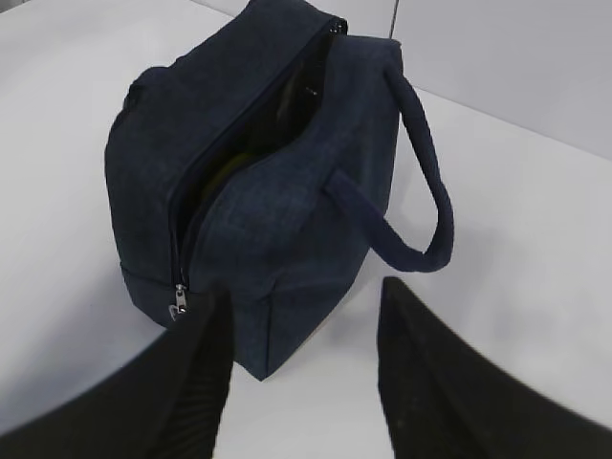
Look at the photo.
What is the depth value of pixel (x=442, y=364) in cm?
About 8.0 cm.
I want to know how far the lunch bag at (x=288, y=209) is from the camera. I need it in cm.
About 22.8 cm.
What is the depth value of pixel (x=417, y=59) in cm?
About 55.9 cm.
